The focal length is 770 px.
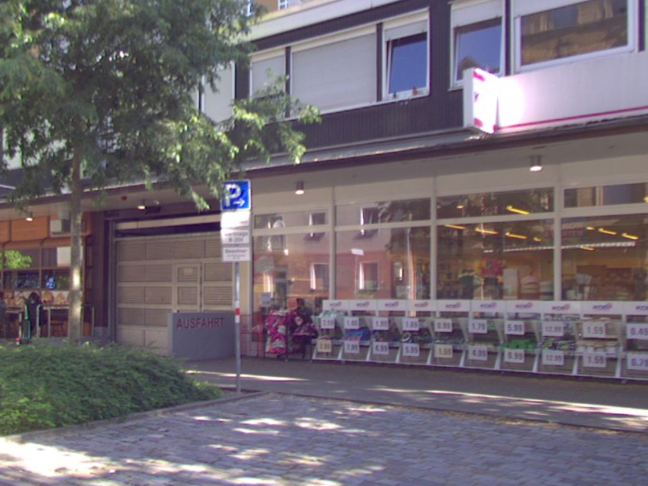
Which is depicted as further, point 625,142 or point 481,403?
point 625,142

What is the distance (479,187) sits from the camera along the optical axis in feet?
46.4

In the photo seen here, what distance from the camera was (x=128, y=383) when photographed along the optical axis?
29.1 ft

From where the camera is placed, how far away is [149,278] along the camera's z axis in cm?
1913

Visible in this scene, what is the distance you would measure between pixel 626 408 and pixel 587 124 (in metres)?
3.74

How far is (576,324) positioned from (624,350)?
2.47 feet

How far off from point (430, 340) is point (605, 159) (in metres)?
3.97

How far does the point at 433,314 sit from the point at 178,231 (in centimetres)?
1000

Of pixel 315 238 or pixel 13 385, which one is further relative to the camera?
pixel 315 238

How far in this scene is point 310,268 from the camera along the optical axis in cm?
1912

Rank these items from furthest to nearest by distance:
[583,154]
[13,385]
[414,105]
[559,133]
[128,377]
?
1. [414,105]
2. [583,154]
3. [559,133]
4. [128,377]
5. [13,385]

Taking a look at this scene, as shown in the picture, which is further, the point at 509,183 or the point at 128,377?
the point at 509,183

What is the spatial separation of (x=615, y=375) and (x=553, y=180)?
10.4 feet

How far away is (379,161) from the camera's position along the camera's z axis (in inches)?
507

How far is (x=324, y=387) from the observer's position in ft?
36.8

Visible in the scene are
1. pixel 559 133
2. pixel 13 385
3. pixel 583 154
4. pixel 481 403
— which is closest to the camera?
pixel 13 385

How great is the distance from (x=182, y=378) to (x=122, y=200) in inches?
342

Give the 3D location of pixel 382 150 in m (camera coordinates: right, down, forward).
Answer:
(1.08, -1.72, 15.26)

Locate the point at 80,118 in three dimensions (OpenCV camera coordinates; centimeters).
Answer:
(-321, -160, 991)

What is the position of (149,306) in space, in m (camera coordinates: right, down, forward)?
(-4.39, 1.55, 19.05)

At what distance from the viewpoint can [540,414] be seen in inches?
358

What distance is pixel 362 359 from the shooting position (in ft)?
49.2

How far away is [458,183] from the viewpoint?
14.4m
